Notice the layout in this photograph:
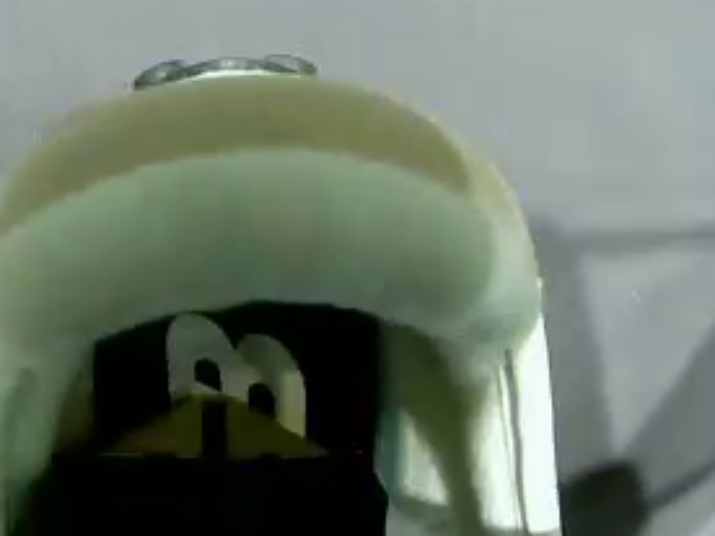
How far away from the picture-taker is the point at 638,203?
19.4cm

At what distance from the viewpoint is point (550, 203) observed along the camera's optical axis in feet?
0.59

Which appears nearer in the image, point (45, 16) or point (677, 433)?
point (45, 16)

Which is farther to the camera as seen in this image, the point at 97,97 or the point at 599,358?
the point at 599,358

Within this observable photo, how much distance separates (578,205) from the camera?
0.602ft

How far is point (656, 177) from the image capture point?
198 mm

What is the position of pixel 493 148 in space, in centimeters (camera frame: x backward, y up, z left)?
(-17.3, 3.7, -4.5)

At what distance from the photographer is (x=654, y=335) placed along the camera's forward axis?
0.20m

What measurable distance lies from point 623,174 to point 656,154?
0.083 ft

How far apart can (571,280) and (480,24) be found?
0.09m

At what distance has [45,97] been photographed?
0.13m

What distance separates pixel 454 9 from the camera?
0.17 m

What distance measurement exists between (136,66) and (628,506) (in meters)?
0.24

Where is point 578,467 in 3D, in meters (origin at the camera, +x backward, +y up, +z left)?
(-0.182, -0.074, -0.084)

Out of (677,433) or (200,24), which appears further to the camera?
(677,433)

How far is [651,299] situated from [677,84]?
9.7cm

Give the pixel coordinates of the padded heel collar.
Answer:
[260, 192]

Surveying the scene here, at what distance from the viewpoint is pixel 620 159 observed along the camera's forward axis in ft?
0.63
